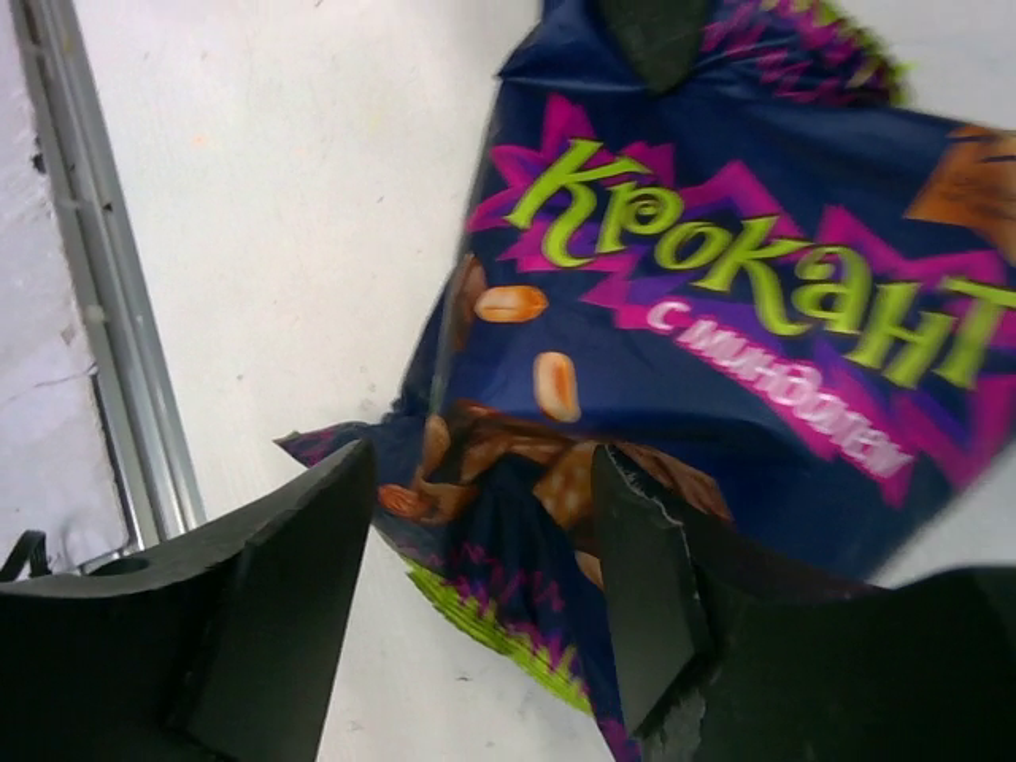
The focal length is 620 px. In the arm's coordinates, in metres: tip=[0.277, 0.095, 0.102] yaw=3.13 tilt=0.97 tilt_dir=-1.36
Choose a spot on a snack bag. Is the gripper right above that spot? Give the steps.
Snack bag: at (735, 277)
Going straight down, the gripper lands at: (491, 458)
Gap right in the image: about 0.058 m
Gap up in the image: about 0.044 m
Image right, in the arm's axes = (cos(yaw), sin(yaw)) = (cos(3.13), sin(3.13)) = (-1.000, 0.012)
Image up, in the arm's axes = (-sin(yaw), cos(yaw)) = (-0.012, -1.000)
Move = gap right * image right + gap up * image up = 0.058 * (-1.000, 0.012) + 0.044 * (-0.012, -1.000) = (-0.059, -0.043) m
New position = tip + move = (0.277, 0.095) + (-0.059, -0.043) = (0.218, 0.052) m
Length of the move = sqrt((-0.059)^2 + (-0.043)^2) = 0.073 m
Lined up (within 0.02 m)? 0.073 >= 0.02, so no
